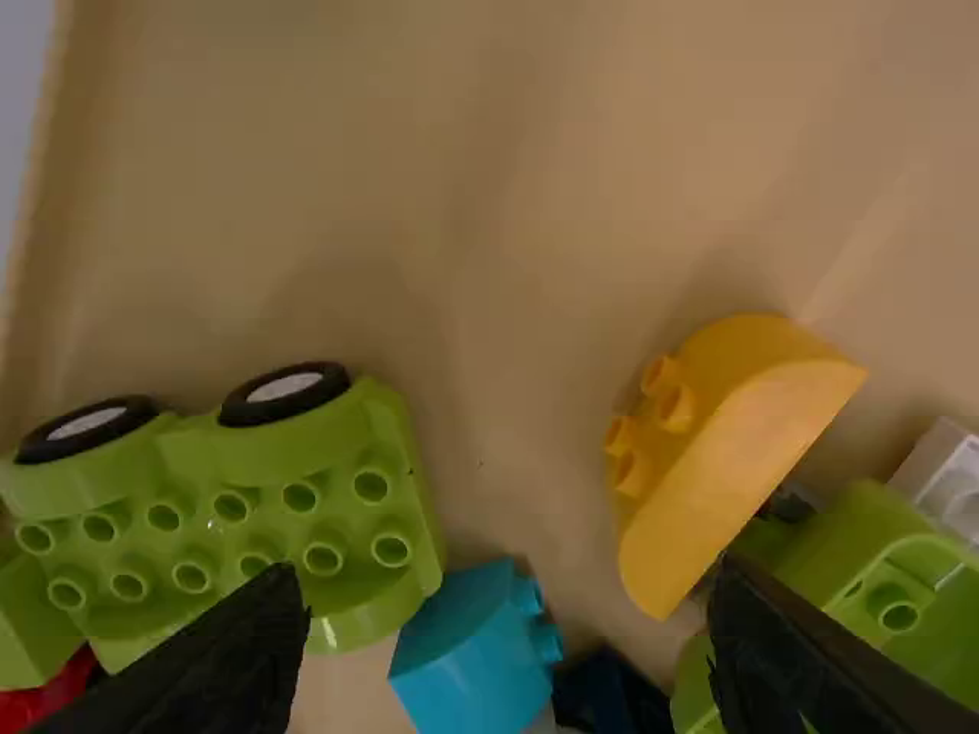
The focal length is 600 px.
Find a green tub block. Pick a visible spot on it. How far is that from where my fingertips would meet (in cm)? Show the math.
Where the fingertips would meet: pixel (505, 589), depth ≈ 9.5 cm
Green tub block: pixel (147, 526), depth ≈ 13.0 cm
Ahead = object depth - fingertip depth = 13.0 - 9.5 = 3.5 cm
Right of the fingertips ≈ -7.9 cm
Down from the fingertips ≈ -0.1 cm
Distance = sqrt(ahead^2 + right^2 + down^2) = sqrt(3.5^2 + (-7.9)^2 + (-0.1)^2) = 8.6 cm
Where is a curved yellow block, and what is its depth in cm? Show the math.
Pixel: (736, 405)
Opposite edges: (620, 537), (795, 326)
Apparent span = sqrt((795 - 620)^2 + (537 - 326)^2) = 274 px
Actual span ≈ 5.5 cm
Distance = focal length * actual span / apparent span = 600 * 5.5 / 274 = 12.0 cm
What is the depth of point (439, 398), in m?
0.147
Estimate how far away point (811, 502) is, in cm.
13.0
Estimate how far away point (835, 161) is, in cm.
12.4
